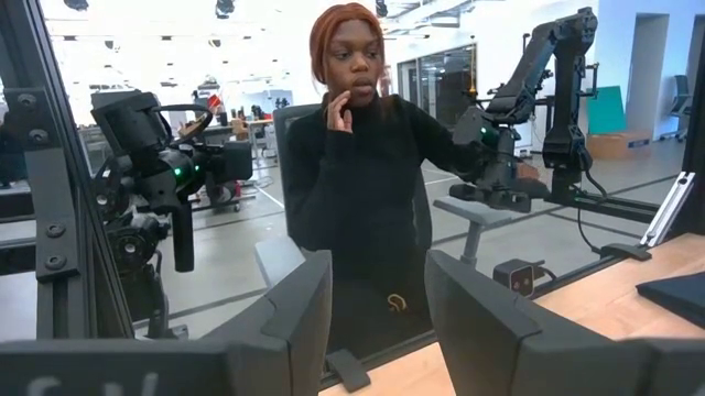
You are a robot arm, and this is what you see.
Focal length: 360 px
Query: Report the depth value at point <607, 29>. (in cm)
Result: The depth is 445.1 centimetres.
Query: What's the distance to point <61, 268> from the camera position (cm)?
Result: Approximately 21.2 centimetres.
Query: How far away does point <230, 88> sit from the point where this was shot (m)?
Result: About 4.072 metres from the camera.
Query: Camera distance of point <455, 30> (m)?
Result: About 4.515 metres.
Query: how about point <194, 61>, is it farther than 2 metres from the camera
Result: Yep
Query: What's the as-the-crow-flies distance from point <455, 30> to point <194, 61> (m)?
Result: About 3.178 metres.
